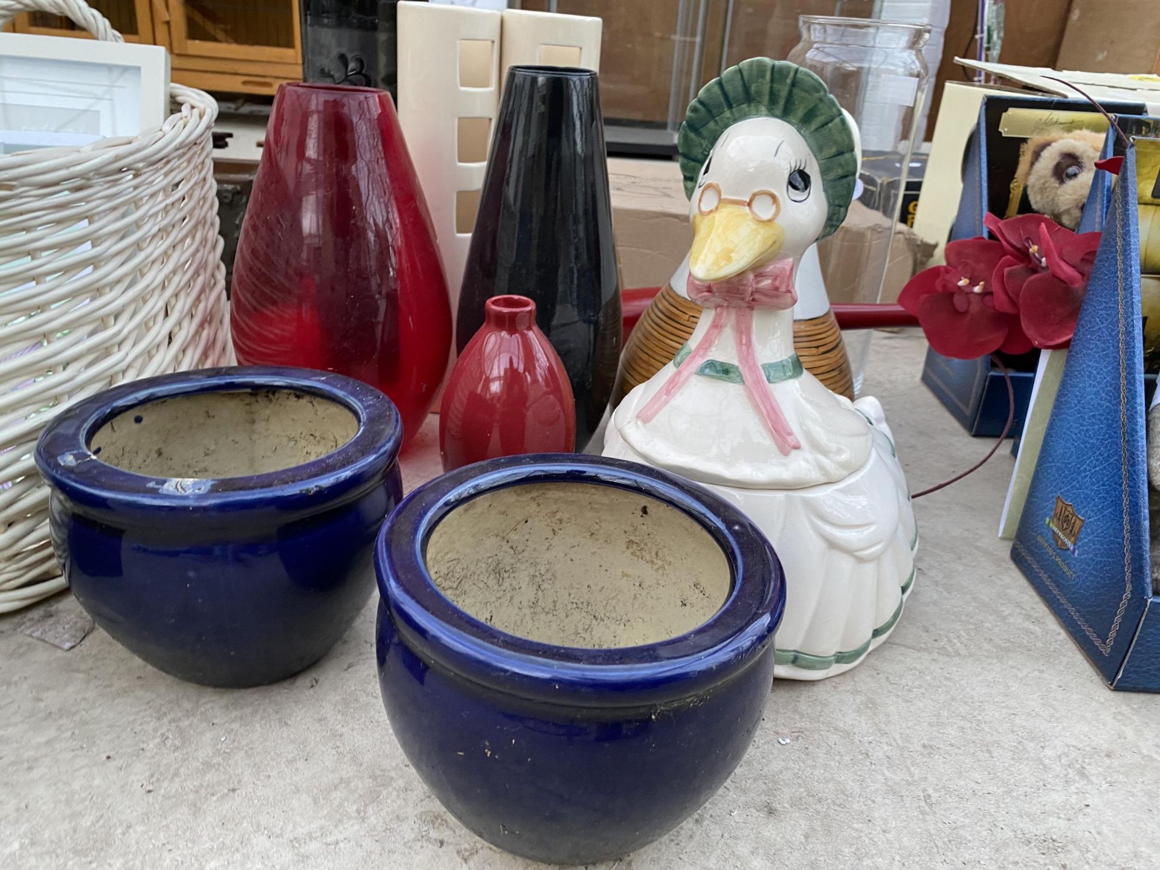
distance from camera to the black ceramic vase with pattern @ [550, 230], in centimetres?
70.4 centimetres.
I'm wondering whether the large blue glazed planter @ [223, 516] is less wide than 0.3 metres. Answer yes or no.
Yes.
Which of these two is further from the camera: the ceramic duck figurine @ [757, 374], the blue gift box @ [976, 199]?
The blue gift box.
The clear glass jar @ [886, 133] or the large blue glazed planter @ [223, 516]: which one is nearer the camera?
The large blue glazed planter.
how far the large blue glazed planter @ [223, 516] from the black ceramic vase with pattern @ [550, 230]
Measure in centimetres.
27.3 centimetres.
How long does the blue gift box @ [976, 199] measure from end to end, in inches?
9.3 inches.
